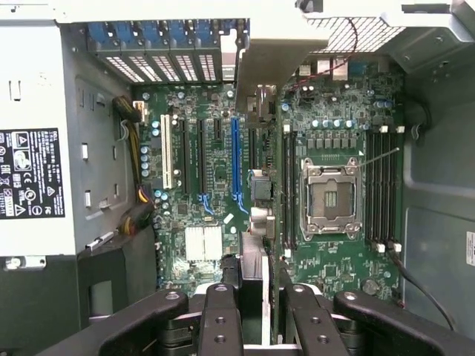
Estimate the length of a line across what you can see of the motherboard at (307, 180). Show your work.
Actual span ≈ 31.8 cm
Endpoints: (142, 180), (401, 180)
Span in the image = 401 − 142 = 259 px
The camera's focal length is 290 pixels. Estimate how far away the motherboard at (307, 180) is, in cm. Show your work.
Distance from the camera = focal length × actual span / span in the image = 290 × 31.8 / 259 = 35.6 cm
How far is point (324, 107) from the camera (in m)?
0.353
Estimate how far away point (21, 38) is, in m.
0.202
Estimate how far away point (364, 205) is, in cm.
36.4
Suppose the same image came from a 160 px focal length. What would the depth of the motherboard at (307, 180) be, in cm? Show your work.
Distance from the camera = focal length × actual span / span in the image = 160 × 31.8 / 259 = 19.6 cm
